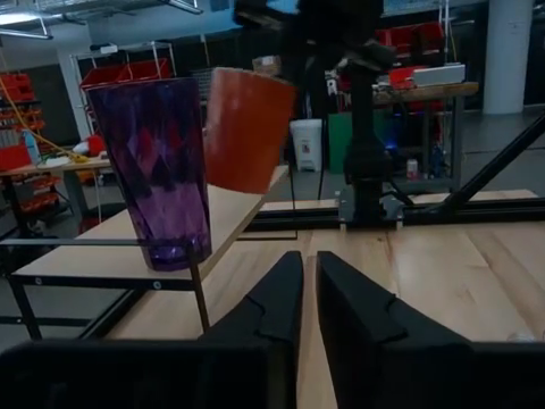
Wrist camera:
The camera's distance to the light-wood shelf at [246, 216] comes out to forty-four centimetres.
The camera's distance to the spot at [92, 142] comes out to two hundred seventy-six centimetres.
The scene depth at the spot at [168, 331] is forty-eight centimetres.
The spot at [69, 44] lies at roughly four hundred forty-six centimetres from the camera.
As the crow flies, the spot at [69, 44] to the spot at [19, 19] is sixty centimetres.
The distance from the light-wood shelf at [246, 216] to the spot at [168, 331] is nineteen centimetres.
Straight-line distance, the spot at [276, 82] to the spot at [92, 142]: two hundred seventy-seven centimetres.
